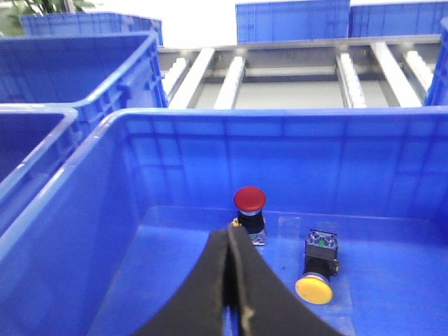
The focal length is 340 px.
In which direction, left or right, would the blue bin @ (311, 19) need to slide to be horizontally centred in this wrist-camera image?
left

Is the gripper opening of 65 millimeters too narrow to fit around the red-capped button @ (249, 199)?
no

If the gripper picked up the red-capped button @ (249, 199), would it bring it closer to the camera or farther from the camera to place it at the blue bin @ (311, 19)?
farther

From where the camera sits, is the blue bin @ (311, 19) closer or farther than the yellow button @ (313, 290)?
farther

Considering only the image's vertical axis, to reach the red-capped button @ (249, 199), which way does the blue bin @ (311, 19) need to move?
down

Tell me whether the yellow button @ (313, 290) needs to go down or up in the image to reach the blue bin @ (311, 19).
up

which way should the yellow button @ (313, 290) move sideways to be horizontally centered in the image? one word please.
left

